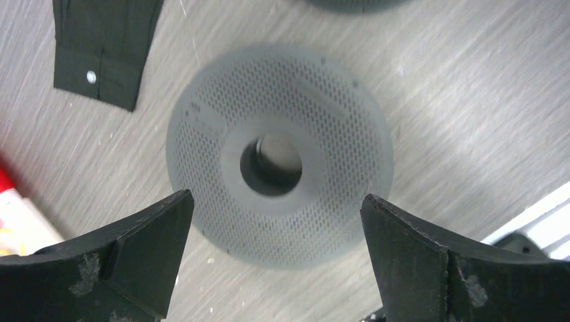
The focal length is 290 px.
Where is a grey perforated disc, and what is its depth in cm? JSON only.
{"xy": [271, 90], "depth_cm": 23.0}
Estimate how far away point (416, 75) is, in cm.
26.7
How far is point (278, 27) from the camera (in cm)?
28.2
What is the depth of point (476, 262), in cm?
6.3
